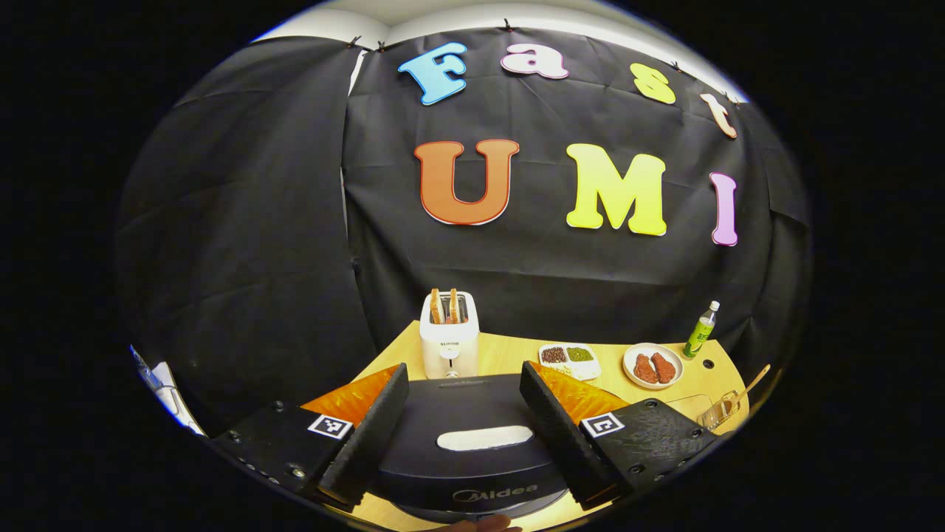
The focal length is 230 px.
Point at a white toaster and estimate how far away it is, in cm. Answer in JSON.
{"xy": [449, 337], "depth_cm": 42.7}
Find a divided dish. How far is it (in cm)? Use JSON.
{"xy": [568, 358], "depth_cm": 52.9}
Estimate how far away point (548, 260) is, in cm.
67.5
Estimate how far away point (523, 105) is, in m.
0.526
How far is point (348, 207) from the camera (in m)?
0.708
